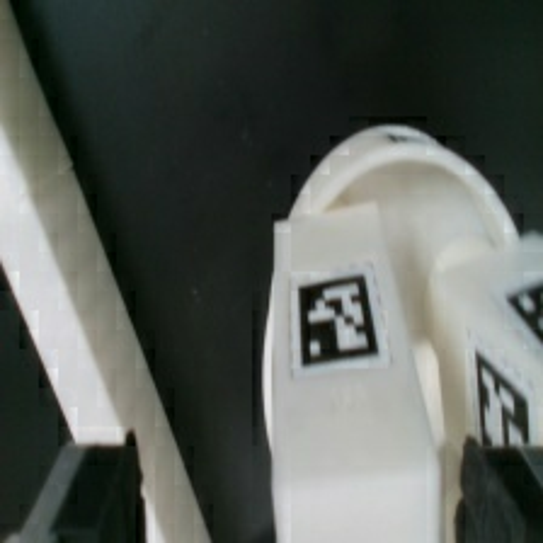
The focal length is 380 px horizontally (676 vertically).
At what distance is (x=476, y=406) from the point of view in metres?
0.121

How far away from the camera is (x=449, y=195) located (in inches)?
5.83

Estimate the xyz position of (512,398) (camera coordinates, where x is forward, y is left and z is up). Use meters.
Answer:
(0.103, -0.063, -0.020)

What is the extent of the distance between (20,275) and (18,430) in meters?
0.075

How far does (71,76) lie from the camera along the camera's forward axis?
164 millimetres

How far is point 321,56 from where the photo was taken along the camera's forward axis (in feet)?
0.508

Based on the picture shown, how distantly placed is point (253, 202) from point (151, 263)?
0.050 m

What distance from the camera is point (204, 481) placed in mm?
193

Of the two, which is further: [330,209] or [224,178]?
[224,178]

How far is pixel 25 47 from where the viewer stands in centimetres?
16.2

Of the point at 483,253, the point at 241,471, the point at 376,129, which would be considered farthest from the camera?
the point at 241,471

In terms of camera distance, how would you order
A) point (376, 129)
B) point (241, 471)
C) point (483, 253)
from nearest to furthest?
point (483, 253) → point (376, 129) → point (241, 471)

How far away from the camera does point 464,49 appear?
0.150m

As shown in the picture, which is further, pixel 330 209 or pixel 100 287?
pixel 100 287

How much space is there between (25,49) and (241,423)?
13.2 cm

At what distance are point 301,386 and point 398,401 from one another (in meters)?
0.023

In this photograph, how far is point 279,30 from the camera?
154 millimetres

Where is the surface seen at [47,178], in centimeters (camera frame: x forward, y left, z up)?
(15.3, 9.1, 2.0)

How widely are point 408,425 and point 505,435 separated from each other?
0.044 metres

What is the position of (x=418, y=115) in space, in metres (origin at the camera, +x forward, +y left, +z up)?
(0.156, -0.058, 0.035)

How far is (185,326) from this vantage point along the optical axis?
180 mm
